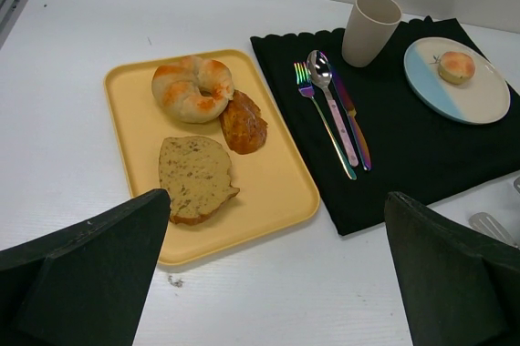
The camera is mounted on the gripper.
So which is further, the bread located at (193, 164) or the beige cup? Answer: the beige cup
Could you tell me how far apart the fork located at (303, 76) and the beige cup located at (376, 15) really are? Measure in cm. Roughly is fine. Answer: roughly 16 centimeters
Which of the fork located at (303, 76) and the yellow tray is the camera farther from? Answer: the fork
